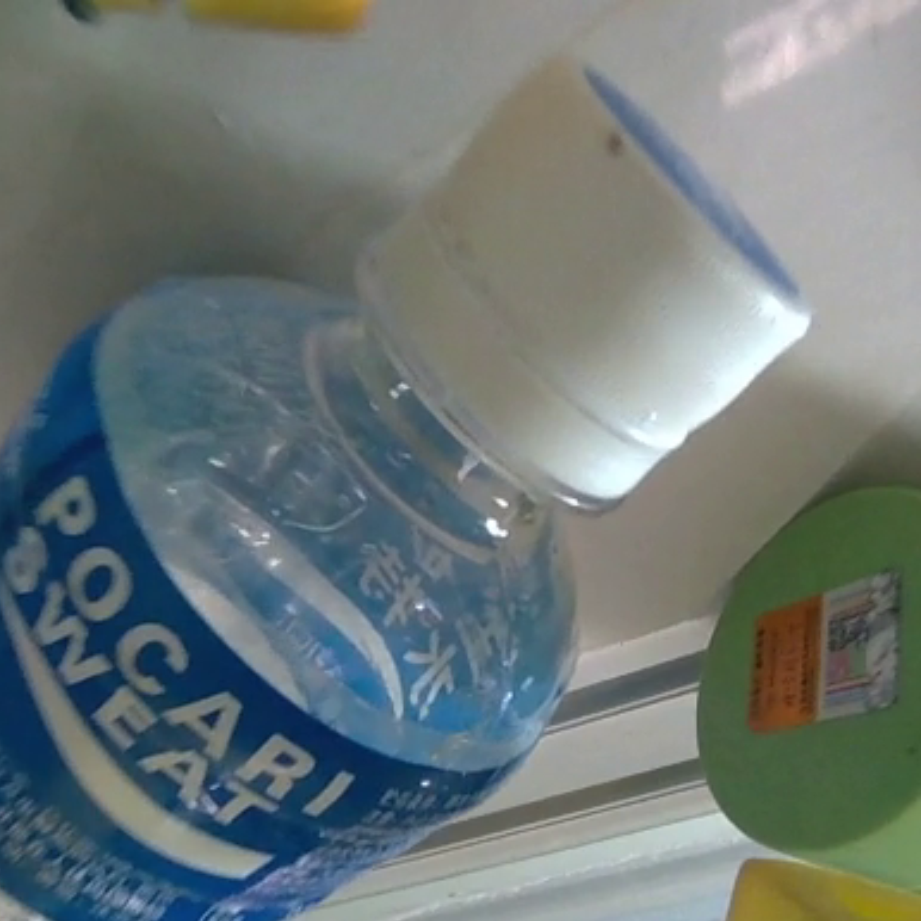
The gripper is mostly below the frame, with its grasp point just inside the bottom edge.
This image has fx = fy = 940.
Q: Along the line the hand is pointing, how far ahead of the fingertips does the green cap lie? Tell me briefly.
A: Roughly 1.9 cm.
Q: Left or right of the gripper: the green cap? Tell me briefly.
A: Right.
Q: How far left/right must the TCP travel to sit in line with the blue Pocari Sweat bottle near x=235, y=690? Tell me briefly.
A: It comes to 1.0 cm left.
